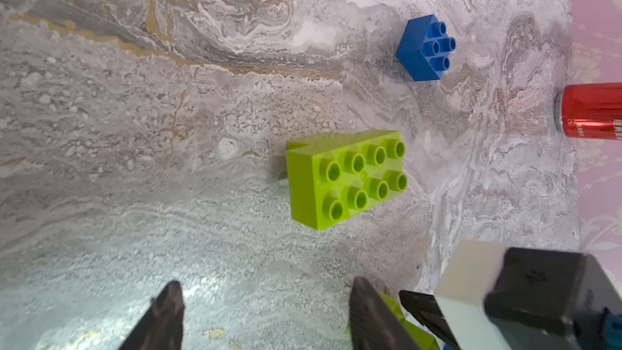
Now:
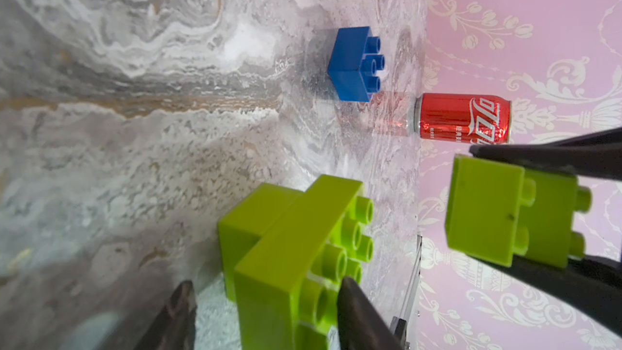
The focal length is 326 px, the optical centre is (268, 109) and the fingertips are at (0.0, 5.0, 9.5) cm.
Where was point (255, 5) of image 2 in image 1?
[316, 9]
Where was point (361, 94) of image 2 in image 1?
[430, 73]
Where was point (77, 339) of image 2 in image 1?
[211, 179]
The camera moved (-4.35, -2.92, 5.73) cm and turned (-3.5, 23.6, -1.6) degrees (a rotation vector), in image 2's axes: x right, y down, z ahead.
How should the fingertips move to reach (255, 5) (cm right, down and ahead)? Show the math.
Same point in image 1: (316, 9)
Lens distortion: small
Without the rotation = (316, 9) rotated by (3.5, -23.6, 1.6) degrees = (182, -17)
Parallax in x = 182 − 255 = -73 px
Pixels from centre = 182 − 268 = -86 px
Depth = (focal length × move right − pixels from centre × move ahead) ÷ parallax = (326 × (-4.35) − (-86) × 5.73) ÷ (-73) = (-1418.1 − (-492.78)) ÷ (-73) = -925.32 ÷ (-73) = 12.7 cm
Right of the camera ≈ -0.5 cm
Down from the camera ≈ -3.8 cm
Offset = (right, down, depth) − fingertips = (-0.5, -3.8, 12.7) − (0.0, 5.0, 9.5) = (-0.5, -8.8, 3.2) cm
Between the fingers? no
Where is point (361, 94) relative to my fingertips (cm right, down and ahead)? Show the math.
Same point in image 1: (430, 73)
Lens distortion: small
Without the rotation = (430, 73) rotated by (3.5, -23.6, 1.6) degrees = (286, 60)
Parallax in x = 286 − 361 = -75 px
Pixels from centre = 286 − 268 = 18 px
Depth = (focal length × move right − pixels from centre × move ahead) ÷ parallax = (326 × (-4.35) − 18 × 5.73) ÷ (-75) = (-1418.1 − 103.14) ÷ (-75) = -1521.24 ÷ (-75) = 20.3 cm
Right of the camera = (x − centre x) × depth ÷ focal length = (361 − 268) × 20.3 ÷ 326 = 5.8 cm
Down from the camera = (y − centre y) × depth ÷ focal length = (94 − 109) × 20.3 ÷ 326 = -0.9 cm
Offset = (right, down, depth) − fingertips = (5.8, -0.9, 20.3) − (0.0, 5.0, 9.5) = (5.8, -5.9, 10.8) cm
Between the fingers? no
